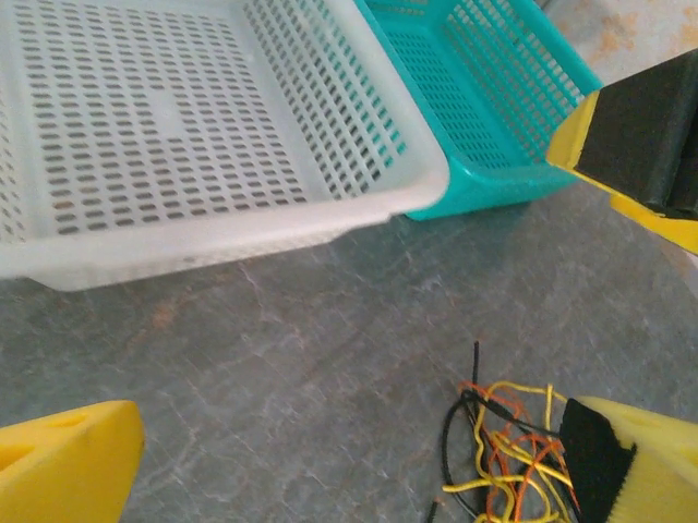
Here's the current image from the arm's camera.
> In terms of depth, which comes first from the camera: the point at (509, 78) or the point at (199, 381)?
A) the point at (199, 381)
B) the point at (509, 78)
A) the point at (199, 381)
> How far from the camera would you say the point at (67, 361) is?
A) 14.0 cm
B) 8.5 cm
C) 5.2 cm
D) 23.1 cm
D) 23.1 cm
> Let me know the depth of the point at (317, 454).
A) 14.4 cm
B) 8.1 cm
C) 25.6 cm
C) 25.6 cm
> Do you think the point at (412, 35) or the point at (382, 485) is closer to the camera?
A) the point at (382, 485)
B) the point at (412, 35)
A) the point at (382, 485)
